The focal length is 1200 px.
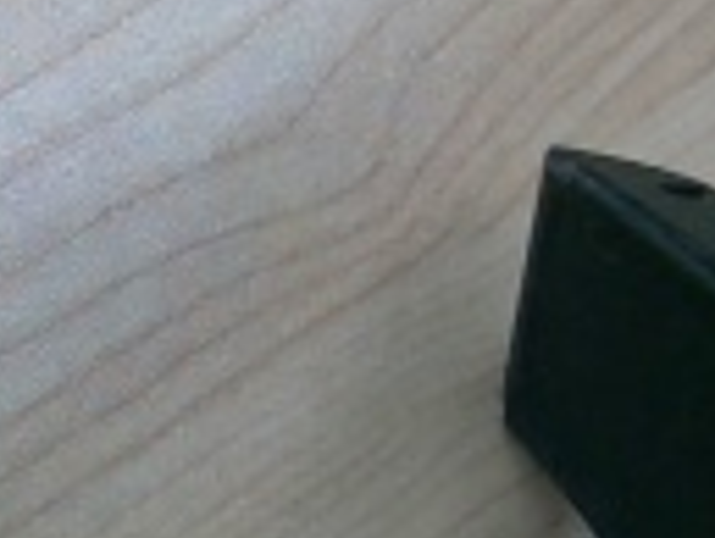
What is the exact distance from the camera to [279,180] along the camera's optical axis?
11.4 centimetres

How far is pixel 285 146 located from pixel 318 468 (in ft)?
0.102

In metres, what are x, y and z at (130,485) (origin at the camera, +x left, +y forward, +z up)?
(0.019, 0.098, -0.018)

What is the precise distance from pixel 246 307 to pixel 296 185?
0.014 meters

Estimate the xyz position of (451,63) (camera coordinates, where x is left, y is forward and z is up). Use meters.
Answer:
(-0.008, 0.124, 0.020)

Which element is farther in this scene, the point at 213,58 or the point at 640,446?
the point at 213,58

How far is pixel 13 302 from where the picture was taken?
0.102 metres

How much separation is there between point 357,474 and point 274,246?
2.2 centimetres

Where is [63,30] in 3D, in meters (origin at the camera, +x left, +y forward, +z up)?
(0.028, 0.115, 0.023)

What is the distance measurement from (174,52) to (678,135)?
49 millimetres

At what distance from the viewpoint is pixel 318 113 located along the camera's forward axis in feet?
0.388

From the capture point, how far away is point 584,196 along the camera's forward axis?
87 mm

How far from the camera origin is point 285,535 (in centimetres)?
10.0

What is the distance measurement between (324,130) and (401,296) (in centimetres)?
1.8

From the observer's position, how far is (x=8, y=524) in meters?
0.094

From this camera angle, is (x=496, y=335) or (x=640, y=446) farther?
(x=496, y=335)

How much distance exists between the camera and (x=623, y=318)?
0.085 meters

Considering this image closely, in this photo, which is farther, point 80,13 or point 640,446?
point 80,13

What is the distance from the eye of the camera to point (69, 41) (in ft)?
0.376

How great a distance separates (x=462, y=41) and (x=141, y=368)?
0.048m

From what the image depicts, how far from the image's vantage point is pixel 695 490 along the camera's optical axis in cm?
7.8
